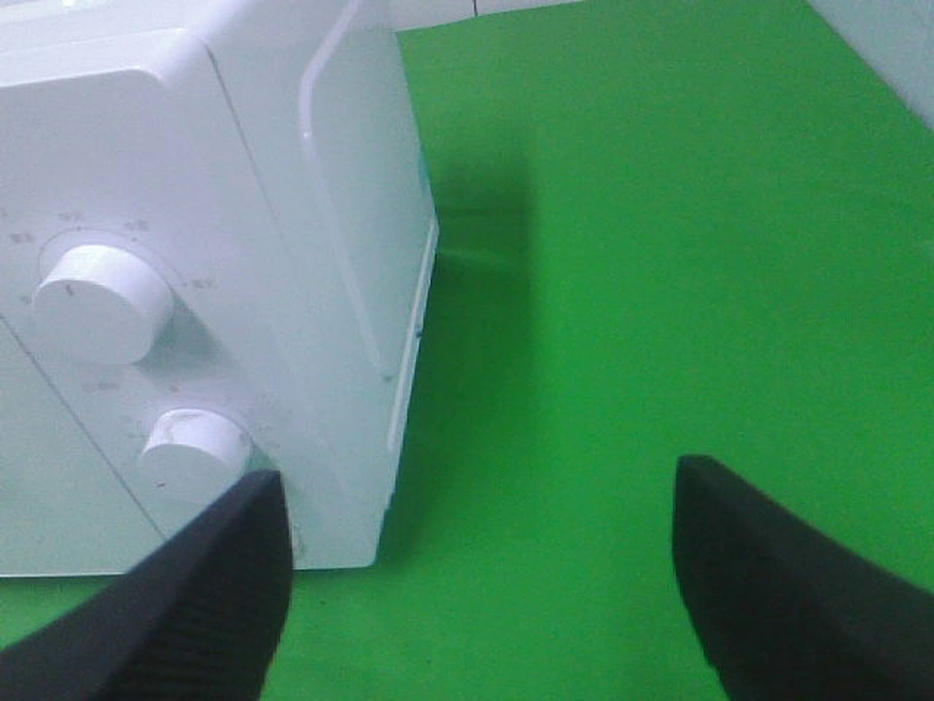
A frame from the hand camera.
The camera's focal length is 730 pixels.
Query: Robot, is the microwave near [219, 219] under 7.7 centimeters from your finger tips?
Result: No.
